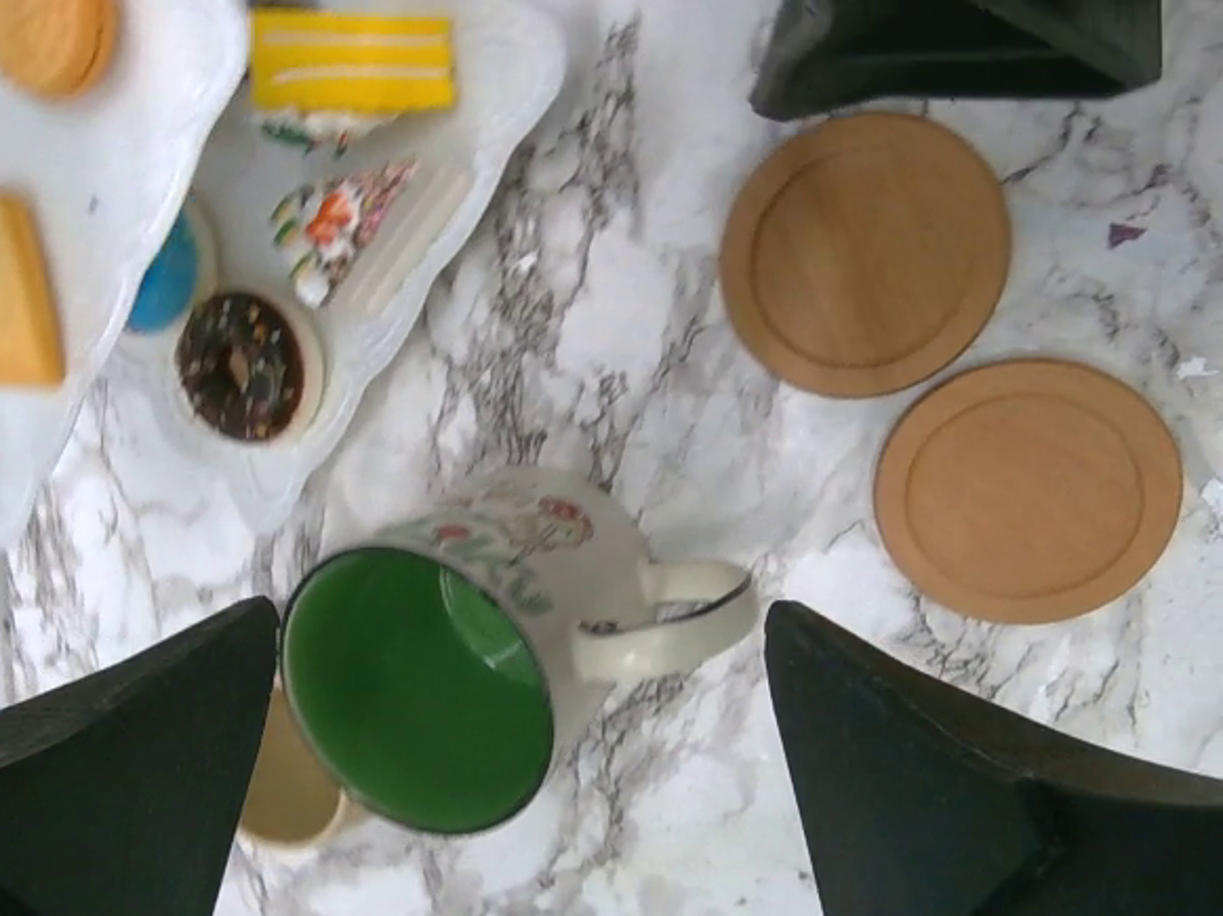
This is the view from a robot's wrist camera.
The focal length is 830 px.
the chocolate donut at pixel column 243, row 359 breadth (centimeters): 6.4
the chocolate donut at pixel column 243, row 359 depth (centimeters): 35.4
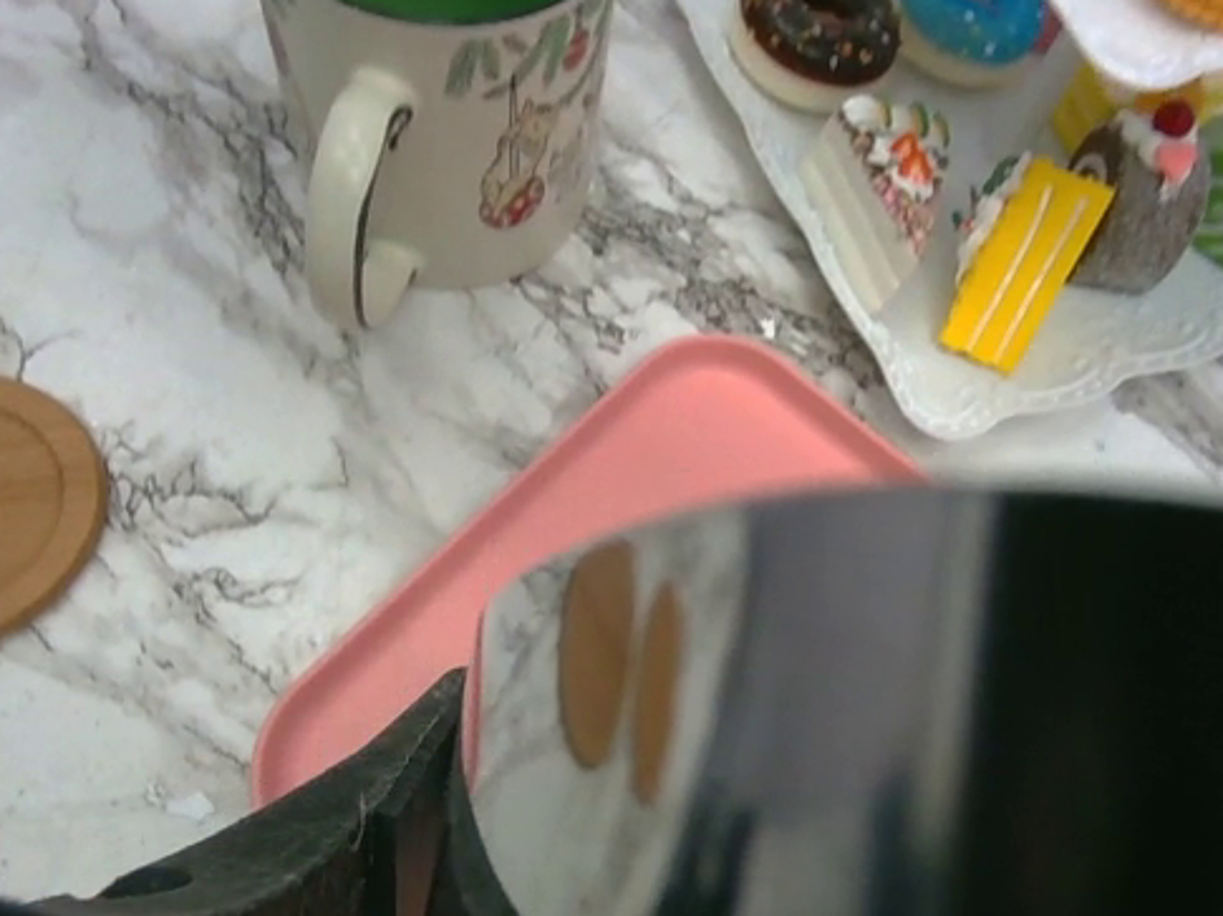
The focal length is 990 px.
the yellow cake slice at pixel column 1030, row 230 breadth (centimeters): 3.8
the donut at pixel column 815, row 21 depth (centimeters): 38.0
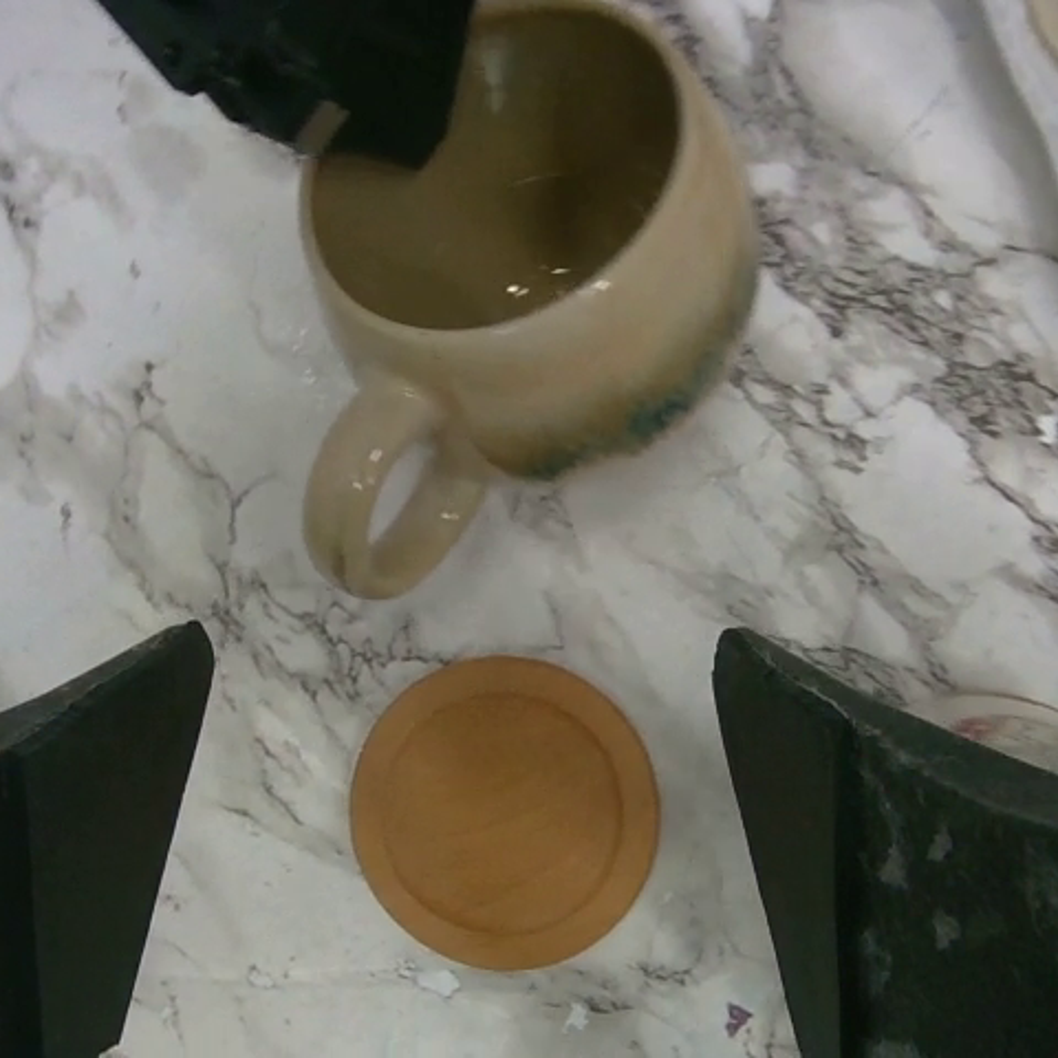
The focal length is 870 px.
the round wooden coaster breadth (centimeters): 9.0
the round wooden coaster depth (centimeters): 25.3
